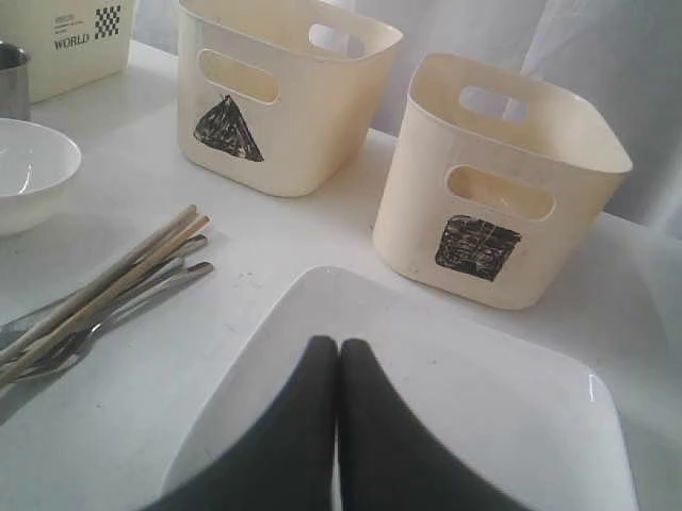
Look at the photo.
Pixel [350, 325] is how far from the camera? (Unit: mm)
roughly 392 millimeters
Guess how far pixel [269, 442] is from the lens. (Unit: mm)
roughly 76 millimeters
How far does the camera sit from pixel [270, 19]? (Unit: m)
roughly 0.603 meters
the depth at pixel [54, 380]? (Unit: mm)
roughly 300 millimeters
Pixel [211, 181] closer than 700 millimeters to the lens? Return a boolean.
true
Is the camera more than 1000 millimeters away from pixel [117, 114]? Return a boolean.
false
